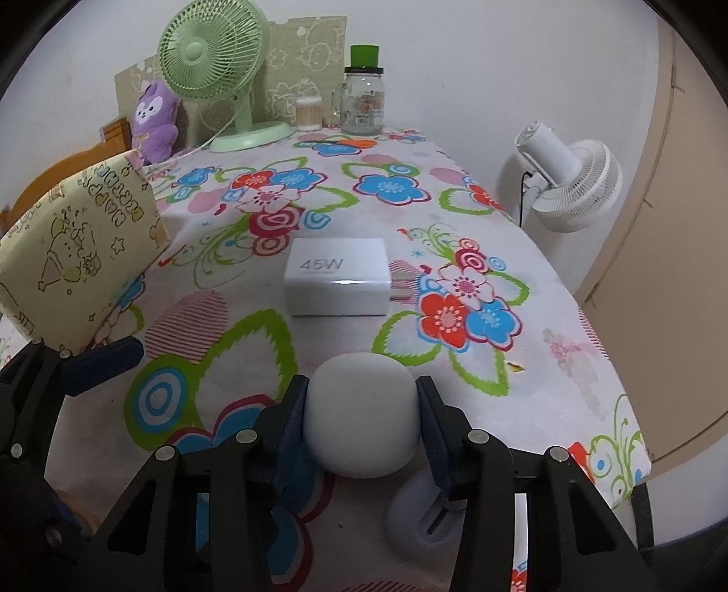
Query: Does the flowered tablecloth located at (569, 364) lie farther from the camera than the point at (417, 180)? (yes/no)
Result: no
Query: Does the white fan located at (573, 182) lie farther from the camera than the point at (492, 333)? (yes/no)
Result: yes
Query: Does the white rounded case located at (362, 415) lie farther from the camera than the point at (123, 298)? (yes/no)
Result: no
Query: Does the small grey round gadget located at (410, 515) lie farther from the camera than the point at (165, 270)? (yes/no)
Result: no
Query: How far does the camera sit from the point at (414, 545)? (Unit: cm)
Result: 7.3 cm
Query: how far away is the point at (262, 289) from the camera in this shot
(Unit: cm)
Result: 16.9 cm
